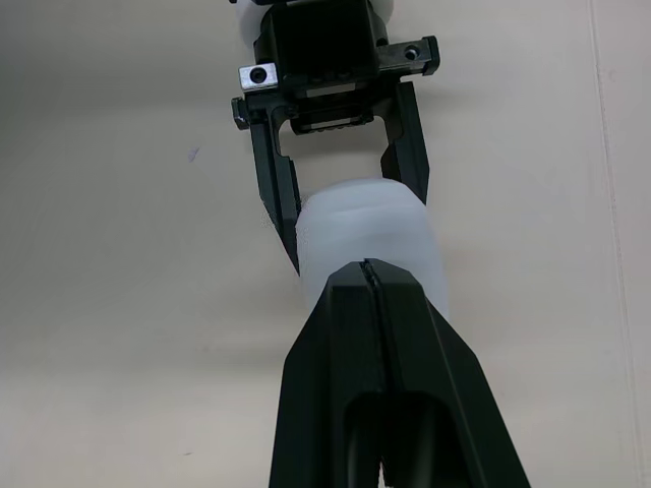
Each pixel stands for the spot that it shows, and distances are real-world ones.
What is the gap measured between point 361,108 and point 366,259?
10.5 cm

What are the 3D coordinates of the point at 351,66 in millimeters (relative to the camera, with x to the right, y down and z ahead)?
(9, -64, 142)

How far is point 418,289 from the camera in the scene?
71mm

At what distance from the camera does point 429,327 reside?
6.5cm

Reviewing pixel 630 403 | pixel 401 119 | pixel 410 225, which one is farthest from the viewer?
pixel 630 403

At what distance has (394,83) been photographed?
0.16 metres

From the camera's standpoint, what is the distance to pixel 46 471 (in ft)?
0.61

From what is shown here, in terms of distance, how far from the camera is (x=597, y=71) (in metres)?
0.24

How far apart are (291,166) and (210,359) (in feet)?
0.35

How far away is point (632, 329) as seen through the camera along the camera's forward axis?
0.727ft

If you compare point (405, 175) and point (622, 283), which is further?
point (622, 283)

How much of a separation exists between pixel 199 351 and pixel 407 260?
5.19 inches

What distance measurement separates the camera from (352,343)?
6.3 cm

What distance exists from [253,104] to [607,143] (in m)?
0.21

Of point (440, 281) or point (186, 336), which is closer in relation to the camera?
point (440, 281)

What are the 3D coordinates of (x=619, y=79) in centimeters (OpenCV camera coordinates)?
(18.0, -10.2, 24.3)

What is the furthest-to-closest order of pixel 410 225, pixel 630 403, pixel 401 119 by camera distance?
pixel 630 403 → pixel 401 119 → pixel 410 225

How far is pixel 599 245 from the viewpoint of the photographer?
226 millimetres

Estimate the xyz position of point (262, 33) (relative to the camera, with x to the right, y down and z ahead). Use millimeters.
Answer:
(-25, -82, 152)

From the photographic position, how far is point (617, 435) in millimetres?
213

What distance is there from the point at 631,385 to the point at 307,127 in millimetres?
223

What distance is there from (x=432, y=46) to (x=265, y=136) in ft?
0.24

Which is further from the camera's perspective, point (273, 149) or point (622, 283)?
point (622, 283)
